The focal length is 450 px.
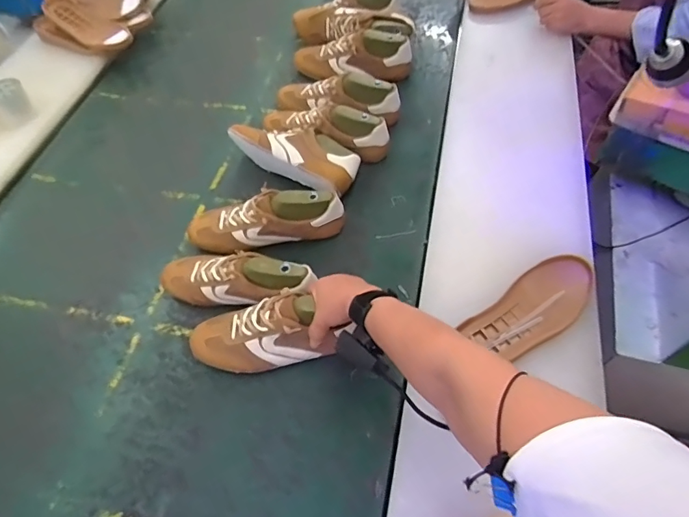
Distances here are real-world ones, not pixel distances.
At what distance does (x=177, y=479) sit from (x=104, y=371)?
0.21 metres

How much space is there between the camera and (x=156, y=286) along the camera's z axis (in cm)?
77.5

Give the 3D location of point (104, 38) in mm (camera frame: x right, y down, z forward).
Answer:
(-596, -546, 1113)

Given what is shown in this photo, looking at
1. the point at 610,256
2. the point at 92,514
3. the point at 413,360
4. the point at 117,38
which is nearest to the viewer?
the point at 413,360

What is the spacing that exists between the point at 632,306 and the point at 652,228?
0.17 metres

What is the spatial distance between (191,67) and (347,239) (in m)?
0.68

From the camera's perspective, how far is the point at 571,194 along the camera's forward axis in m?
0.86

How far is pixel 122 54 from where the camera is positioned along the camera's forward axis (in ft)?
3.84

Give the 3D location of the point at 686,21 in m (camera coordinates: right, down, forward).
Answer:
(0.680, -0.472, 0.891)

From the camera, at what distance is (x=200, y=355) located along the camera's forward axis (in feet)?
2.20

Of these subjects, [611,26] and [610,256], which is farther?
[611,26]

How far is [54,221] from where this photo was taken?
87.9cm

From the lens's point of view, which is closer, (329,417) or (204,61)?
(329,417)

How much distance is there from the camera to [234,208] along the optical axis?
0.79 metres

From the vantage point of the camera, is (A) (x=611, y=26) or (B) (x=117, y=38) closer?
(A) (x=611, y=26)

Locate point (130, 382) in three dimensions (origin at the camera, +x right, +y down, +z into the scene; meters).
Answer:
(-0.327, 0.189, 0.685)

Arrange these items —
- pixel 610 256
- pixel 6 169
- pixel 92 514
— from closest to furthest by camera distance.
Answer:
pixel 92 514 < pixel 610 256 < pixel 6 169

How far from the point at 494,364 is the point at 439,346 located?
0.06m

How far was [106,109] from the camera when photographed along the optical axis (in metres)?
1.08

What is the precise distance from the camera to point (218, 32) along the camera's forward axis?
1.22 meters

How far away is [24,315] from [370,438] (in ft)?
2.03

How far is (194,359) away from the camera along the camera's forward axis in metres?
0.69

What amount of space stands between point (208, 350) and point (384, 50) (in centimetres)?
76.2
